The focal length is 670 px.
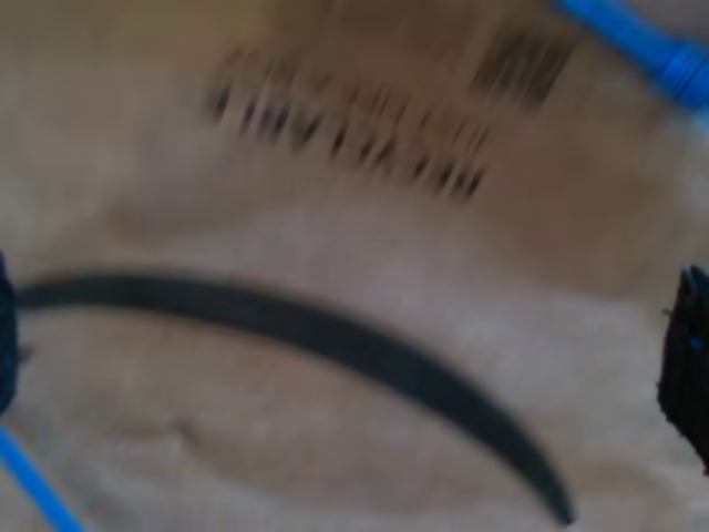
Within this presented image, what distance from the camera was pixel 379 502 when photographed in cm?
29.7

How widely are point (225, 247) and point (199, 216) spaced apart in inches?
0.61

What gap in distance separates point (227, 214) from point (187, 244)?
0.067 ft

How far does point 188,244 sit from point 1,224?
0.241 feet

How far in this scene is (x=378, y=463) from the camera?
0.954 feet

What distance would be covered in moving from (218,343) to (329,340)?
46 millimetres

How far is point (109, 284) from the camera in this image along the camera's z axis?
273 mm

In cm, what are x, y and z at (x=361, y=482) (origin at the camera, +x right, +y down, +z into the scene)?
(0.0, 9.5, 29.4)

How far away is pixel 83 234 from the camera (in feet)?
0.881

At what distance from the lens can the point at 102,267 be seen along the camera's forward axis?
27.1cm

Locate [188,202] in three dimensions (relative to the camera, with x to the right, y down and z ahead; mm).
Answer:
(-68, -24, 264)

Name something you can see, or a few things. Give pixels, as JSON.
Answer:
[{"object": "cable", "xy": [643, 45]}]

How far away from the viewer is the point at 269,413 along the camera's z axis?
0.287 m

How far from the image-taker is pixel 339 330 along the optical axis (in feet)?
0.900

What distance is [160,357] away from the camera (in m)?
0.281
